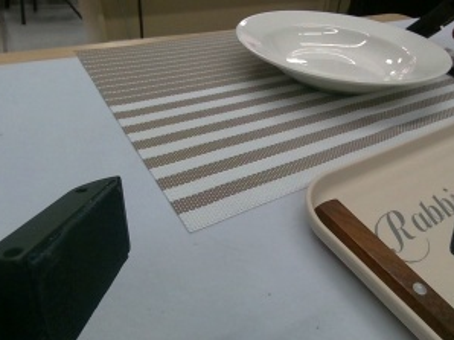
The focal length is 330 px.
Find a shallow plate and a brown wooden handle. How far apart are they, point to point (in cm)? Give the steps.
Shallow plate: at (348, 54), depth ≈ 38.8 cm
Brown wooden handle: at (439, 316), depth ≈ 13.3 cm
Difference in the image plane ≈ 20.9 cm
Depth difference = 38.8 − 13.3 = 25.5 cm
Straight-line distance = √(difference in the image plane² + depth difference²) = √(20.9² + 25.5²) = 33.0 cm
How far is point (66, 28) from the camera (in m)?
2.566
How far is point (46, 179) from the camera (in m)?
0.198
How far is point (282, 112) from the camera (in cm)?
28.3
